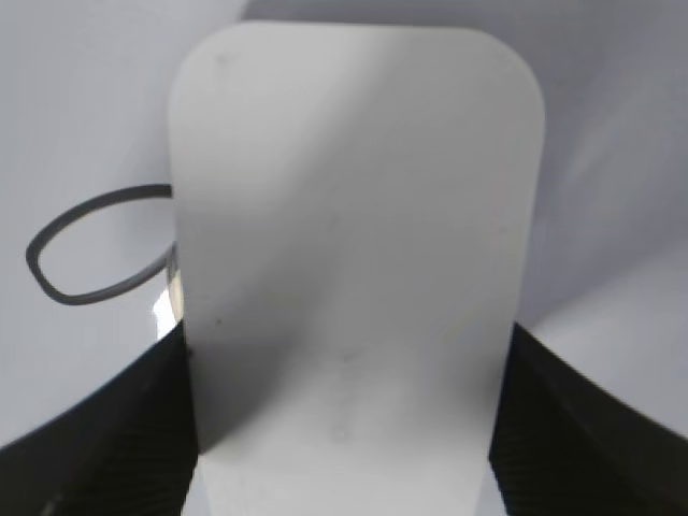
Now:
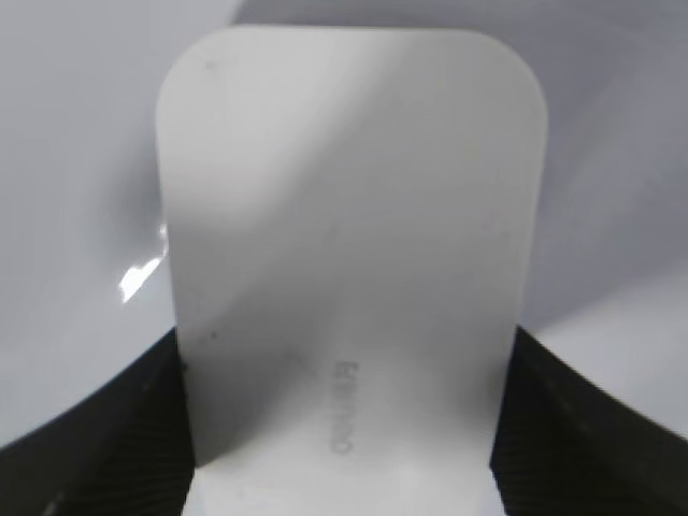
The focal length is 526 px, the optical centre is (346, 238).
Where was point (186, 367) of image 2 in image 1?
on the gripper
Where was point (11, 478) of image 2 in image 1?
on the gripper
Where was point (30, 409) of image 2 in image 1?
out of view
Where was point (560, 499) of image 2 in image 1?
on the gripper
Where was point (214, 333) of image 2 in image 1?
moved
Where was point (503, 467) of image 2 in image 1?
on the gripper
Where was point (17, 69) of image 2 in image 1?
out of view
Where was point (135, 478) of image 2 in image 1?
on the gripper
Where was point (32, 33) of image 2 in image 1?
out of view
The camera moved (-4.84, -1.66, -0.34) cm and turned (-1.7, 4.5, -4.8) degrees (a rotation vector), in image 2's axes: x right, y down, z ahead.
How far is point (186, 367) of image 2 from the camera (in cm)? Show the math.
In image 1: it moves with the camera, so can't triangulate
Depth: about 9.9 cm
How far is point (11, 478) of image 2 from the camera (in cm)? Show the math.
In image 1: it moves with the camera, so can't triangulate
Depth: about 6.3 cm
